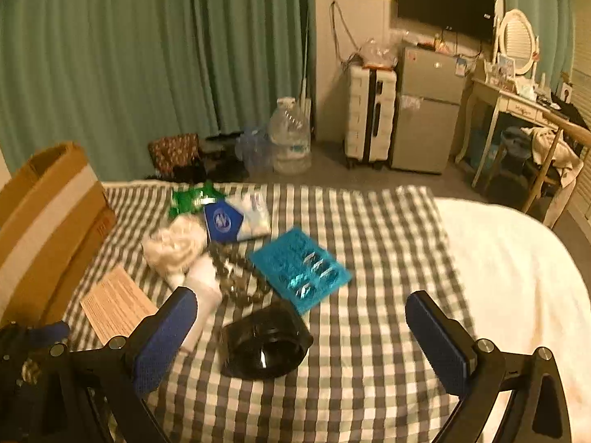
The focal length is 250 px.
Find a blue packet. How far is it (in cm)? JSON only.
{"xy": [300, 267], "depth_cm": 24.7}
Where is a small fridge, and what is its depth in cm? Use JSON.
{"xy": [426, 106], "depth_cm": 120.2}
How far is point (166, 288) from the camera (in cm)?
24.0
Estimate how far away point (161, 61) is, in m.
1.200
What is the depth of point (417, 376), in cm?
16.6
